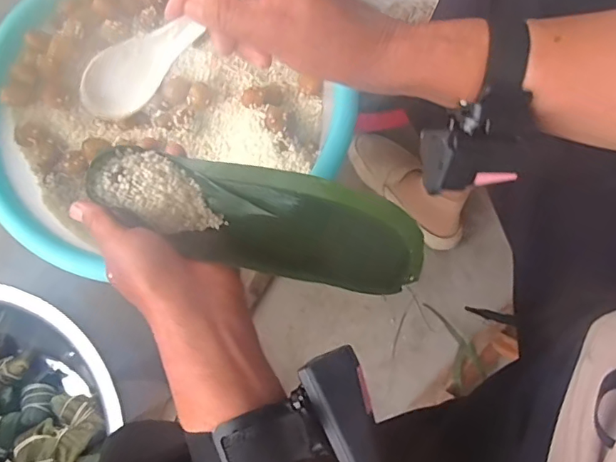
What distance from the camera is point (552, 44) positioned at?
282 millimetres

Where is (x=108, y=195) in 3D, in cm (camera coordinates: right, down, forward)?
(-13.2, -2.3, 33.3)

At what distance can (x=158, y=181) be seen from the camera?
1.124 feet

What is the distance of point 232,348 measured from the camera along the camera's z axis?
28.1cm

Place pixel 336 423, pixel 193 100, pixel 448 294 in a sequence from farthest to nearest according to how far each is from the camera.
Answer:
pixel 448 294 > pixel 193 100 > pixel 336 423

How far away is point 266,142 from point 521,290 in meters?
0.277

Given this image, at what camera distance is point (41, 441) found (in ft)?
2.163

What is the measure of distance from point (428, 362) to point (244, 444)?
0.567m

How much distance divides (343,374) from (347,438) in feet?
0.106

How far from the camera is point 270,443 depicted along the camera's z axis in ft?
0.797

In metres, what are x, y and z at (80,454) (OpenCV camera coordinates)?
(-0.310, 0.305, 0.676)

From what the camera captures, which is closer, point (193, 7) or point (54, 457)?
point (193, 7)

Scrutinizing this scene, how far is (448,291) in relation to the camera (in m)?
0.802

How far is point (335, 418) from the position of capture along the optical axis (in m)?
0.265

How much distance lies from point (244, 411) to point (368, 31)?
21.4cm

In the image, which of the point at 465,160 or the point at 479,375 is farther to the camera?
the point at 479,375

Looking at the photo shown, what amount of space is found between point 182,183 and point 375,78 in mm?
148

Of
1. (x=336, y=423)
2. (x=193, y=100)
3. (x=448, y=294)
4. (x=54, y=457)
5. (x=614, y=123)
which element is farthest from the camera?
(x=448, y=294)

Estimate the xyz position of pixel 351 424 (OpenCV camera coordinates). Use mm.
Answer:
(23, 102, 265)

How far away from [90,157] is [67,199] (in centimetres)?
4.9

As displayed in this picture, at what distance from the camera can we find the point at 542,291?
1.372ft

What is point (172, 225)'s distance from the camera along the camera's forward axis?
0.342m

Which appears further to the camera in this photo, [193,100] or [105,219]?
[193,100]
